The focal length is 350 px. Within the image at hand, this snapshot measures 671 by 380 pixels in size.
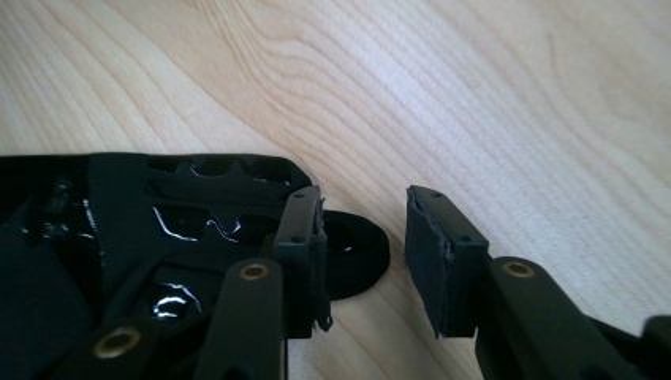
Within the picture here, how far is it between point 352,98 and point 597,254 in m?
0.095

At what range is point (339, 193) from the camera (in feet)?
0.397

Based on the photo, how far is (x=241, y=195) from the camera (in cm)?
10.5

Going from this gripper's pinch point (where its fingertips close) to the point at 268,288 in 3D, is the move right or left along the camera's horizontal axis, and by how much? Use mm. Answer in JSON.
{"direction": "left", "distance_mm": 21}

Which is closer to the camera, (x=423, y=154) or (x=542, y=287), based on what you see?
(x=542, y=287)

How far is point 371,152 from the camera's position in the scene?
122mm

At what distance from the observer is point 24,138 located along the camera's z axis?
14.1 cm

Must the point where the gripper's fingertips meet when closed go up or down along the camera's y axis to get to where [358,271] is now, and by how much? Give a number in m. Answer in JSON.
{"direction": "down", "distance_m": 0.017}

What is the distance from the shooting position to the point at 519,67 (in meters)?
0.121

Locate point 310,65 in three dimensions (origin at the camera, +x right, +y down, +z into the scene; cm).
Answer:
(-0.9, -4.7, 13.2)

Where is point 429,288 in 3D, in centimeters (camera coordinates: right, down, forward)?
(2.1, 2.3, 7.8)

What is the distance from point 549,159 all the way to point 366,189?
62 millimetres

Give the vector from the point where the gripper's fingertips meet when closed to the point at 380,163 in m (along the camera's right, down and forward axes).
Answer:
(0.007, -0.016, 0.009)

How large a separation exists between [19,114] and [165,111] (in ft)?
0.217

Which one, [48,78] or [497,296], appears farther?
[48,78]

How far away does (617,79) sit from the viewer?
0.381ft

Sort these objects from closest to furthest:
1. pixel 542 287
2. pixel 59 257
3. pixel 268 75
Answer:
pixel 542 287, pixel 59 257, pixel 268 75

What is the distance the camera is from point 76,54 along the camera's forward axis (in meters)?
0.146

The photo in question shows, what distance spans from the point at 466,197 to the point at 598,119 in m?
0.052

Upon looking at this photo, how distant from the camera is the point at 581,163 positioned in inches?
4.43

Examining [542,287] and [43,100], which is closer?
[542,287]

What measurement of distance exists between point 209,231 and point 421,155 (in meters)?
0.074

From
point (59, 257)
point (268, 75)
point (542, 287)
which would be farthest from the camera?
point (268, 75)

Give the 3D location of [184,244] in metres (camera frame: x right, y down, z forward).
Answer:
(-0.045, 0.016, 0.103)

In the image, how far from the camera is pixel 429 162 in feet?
0.390

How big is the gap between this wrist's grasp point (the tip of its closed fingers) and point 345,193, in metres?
0.011

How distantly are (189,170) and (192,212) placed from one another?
15mm
